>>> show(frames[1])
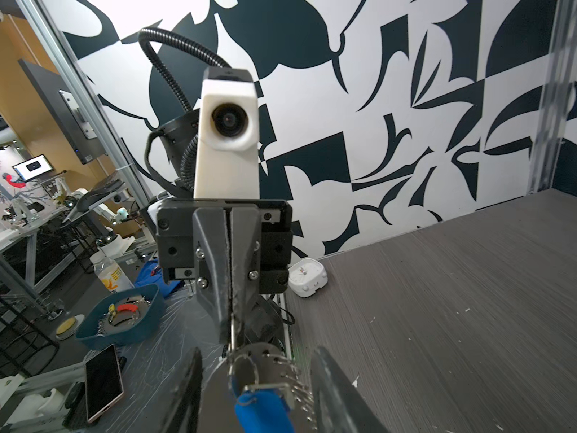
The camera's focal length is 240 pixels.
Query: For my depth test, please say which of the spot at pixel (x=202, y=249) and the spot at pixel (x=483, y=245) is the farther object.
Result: spot at pixel (x=483, y=245)
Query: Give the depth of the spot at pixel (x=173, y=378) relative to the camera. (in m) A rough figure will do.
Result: 0.07
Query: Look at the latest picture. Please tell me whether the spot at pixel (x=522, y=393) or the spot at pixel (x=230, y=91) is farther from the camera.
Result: spot at pixel (x=522, y=393)
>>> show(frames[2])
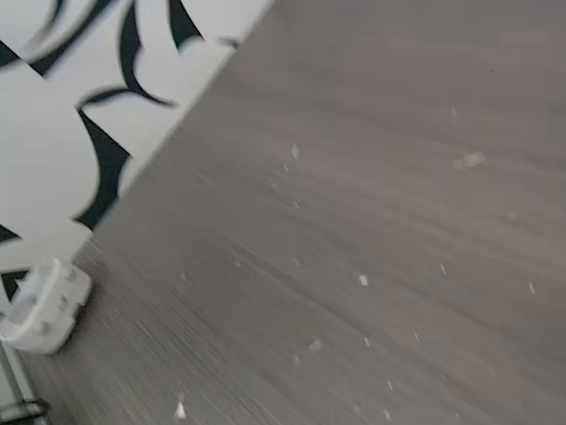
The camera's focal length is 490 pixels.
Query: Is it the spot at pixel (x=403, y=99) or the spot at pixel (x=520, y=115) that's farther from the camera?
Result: spot at pixel (x=403, y=99)
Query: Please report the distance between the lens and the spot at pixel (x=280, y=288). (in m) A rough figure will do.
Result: 0.41
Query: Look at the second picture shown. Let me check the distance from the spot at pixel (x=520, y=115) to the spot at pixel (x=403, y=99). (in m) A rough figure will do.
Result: 0.12
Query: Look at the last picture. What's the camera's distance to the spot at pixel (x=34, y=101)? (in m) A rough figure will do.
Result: 0.66
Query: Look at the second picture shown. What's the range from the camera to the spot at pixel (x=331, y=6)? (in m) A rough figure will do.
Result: 0.62
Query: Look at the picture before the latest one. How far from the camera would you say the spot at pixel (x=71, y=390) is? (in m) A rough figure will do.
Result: 0.52
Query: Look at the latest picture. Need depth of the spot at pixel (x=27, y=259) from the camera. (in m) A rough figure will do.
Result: 0.69
